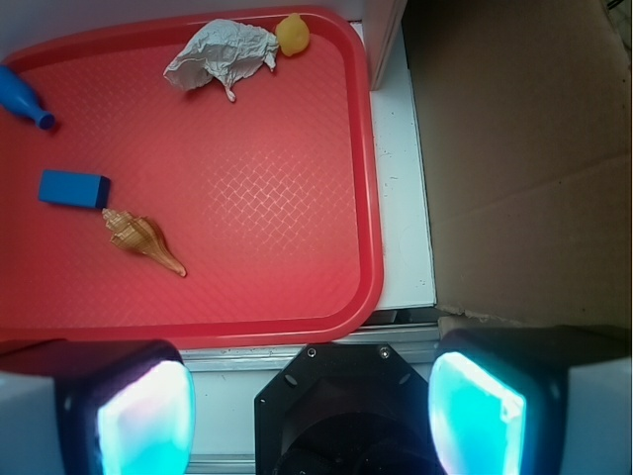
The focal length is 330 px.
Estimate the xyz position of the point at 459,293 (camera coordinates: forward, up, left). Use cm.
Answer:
(25.5, -4.0, -12.6)

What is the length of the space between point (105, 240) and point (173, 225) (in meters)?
0.071

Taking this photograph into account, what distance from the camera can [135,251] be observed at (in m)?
0.308

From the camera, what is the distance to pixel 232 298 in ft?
0.999

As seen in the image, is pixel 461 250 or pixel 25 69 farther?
pixel 25 69

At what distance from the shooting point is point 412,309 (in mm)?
307

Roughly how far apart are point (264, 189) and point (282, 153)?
39 millimetres

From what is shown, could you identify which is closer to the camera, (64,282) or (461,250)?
(461,250)

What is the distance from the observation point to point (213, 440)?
0.984 ft

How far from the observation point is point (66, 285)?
310 mm

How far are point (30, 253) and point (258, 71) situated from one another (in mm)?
296

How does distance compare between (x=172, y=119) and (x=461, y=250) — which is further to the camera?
(x=172, y=119)

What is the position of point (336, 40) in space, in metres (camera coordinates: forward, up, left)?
(0.318, 0.202, -0.036)

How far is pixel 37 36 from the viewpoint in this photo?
1.035 feet

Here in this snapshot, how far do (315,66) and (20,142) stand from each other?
0.322 m

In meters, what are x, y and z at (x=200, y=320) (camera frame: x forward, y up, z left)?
(0.303, -0.073, 0.094)

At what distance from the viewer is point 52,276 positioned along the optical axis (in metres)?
0.311

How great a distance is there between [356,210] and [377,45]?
145mm

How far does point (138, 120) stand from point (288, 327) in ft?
0.827

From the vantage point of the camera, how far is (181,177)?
1.033 feet

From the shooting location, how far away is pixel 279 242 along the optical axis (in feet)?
1.012
